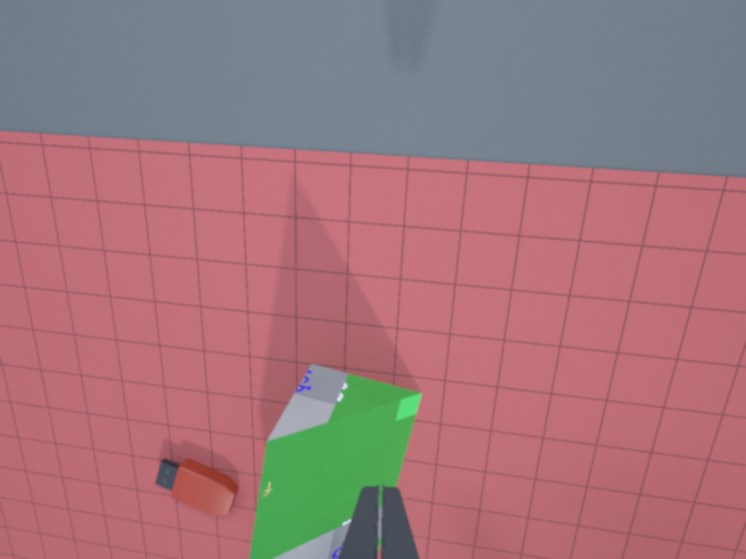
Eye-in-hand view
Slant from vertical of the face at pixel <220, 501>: 82 deg
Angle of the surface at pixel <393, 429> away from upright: 42 deg
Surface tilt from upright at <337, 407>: 0 deg
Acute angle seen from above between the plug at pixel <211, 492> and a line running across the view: 21 deg
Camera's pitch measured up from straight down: 21 deg
